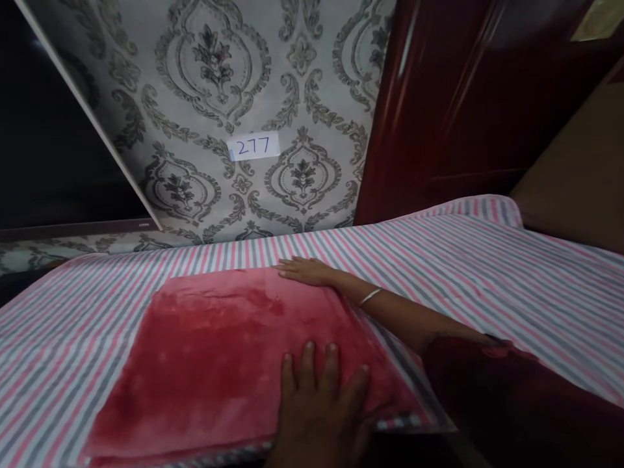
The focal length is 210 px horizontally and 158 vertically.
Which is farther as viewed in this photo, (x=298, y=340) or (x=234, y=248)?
(x=234, y=248)

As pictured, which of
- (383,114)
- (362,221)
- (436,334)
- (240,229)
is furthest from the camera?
(362,221)

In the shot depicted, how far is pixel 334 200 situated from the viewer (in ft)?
2.306

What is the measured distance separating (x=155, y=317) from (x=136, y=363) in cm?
8.0

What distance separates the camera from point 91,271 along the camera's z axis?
48.4 centimetres

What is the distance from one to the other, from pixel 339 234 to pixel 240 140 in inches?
17.55

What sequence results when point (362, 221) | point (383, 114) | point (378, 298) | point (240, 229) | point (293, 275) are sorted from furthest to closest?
point (362, 221) > point (240, 229) > point (383, 114) > point (293, 275) > point (378, 298)

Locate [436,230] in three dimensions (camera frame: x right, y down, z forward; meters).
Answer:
(0.365, -0.012, 0.736)

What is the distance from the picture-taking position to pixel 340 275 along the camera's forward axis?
420 millimetres

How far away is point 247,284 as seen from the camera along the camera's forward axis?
1.326ft

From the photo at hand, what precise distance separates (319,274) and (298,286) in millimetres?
52

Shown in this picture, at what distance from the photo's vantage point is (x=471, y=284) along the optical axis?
52.9 cm

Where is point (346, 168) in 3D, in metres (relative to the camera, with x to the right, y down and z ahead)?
(0.093, -0.244, 0.630)

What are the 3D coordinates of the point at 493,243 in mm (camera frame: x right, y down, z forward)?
(469, 33, 686)

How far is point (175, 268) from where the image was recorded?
51.0 cm

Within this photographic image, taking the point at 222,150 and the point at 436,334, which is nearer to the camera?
the point at 436,334

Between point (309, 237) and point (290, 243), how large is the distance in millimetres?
67

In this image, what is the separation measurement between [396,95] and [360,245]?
46.1cm

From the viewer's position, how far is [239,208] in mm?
615

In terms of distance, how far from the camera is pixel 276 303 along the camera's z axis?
1.205 feet

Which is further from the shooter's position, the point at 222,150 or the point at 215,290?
the point at 222,150

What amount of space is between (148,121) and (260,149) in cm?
26.1

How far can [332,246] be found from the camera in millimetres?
630
